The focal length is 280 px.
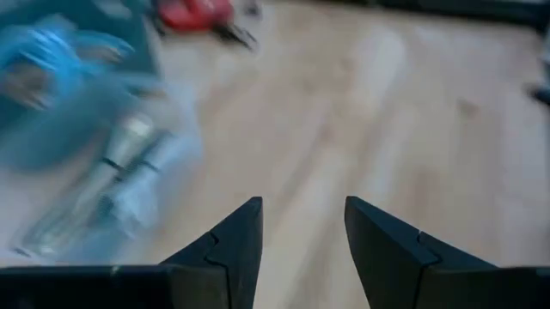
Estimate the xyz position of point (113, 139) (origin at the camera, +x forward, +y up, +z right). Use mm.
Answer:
(320, 21, -190)

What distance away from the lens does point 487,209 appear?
0.259 metres

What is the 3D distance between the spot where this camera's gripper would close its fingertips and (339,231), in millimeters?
159

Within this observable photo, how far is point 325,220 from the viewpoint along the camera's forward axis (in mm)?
262

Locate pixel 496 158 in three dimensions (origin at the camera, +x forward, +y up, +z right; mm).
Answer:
(298, -1, 237)

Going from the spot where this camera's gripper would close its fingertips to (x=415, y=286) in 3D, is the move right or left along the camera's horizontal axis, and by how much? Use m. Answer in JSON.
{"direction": "right", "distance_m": 0.021}

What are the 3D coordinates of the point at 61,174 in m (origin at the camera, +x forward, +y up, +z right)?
(0.321, -0.020, -0.252)

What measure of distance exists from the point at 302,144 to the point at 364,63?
0.204 m

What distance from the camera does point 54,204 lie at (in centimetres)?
28.8

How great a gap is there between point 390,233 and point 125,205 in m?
0.282

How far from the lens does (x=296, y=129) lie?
347 millimetres

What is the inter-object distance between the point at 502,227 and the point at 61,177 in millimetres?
458

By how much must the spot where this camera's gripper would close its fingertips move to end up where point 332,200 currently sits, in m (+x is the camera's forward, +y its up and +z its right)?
(0.166, -0.024, 0.044)

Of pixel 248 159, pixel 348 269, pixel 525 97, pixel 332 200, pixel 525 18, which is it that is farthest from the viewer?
pixel 525 18

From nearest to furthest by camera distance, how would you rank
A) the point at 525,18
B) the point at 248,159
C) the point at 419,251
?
the point at 419,251
the point at 248,159
the point at 525,18

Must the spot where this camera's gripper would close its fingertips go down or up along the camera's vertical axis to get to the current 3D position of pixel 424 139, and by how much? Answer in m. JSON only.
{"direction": "up", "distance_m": 0.040}

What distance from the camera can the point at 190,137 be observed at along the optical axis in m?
0.348

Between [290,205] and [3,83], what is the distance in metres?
0.389

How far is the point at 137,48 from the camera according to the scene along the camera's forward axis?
40.9cm

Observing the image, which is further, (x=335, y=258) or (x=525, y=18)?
(x=525, y=18)

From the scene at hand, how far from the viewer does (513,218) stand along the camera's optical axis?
25.1 cm

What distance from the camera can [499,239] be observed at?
240 mm

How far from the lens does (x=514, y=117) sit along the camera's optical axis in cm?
34.1

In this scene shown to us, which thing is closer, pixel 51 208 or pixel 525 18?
pixel 51 208

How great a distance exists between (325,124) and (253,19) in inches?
13.82

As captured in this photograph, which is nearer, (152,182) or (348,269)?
(348,269)

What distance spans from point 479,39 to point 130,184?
582 millimetres
